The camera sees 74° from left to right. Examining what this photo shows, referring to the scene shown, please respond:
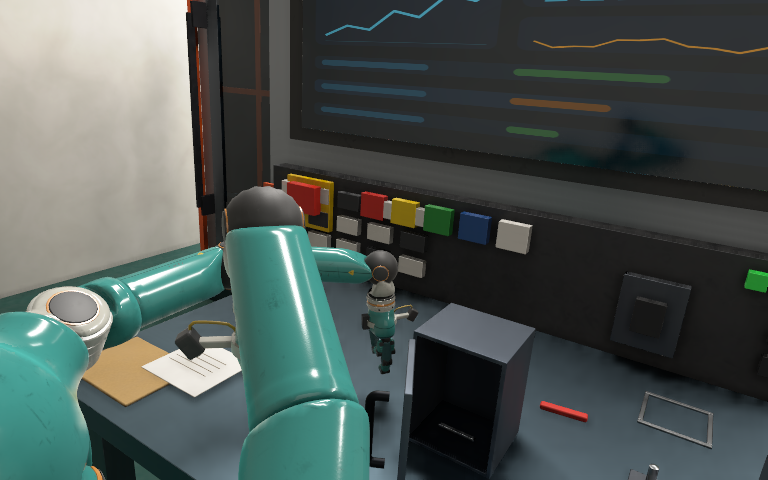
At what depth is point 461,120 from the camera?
1.478 metres

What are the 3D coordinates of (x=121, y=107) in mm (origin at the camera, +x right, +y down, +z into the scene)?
(-1833, -925, 3558)

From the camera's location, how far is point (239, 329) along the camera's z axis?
365 mm

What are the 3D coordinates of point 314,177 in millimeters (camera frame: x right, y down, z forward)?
(-248, -223, 1818)

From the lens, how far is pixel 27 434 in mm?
495

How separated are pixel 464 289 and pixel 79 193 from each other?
299.8cm

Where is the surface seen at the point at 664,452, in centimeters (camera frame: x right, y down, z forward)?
(56.2, 42.5, 102.0)

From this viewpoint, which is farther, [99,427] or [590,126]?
[590,126]

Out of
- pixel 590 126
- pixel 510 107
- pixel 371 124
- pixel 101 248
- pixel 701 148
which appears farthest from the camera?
pixel 101 248

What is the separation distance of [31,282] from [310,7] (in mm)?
2820

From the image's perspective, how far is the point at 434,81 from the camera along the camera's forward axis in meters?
1.496

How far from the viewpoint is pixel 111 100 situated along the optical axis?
3490mm

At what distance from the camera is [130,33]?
350.0 centimetres

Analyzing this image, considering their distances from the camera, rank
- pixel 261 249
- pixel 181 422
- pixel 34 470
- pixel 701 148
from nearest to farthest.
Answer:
pixel 261 249, pixel 34 470, pixel 181 422, pixel 701 148

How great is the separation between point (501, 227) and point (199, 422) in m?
0.916

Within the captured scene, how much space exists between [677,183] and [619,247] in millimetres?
204

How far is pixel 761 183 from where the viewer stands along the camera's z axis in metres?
1.130

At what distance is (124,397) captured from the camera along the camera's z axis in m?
1.072

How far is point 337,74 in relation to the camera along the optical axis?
1.676m

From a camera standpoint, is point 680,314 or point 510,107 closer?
point 680,314

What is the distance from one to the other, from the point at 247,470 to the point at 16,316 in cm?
53.6

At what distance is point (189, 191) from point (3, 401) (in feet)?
12.880

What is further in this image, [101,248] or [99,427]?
[101,248]
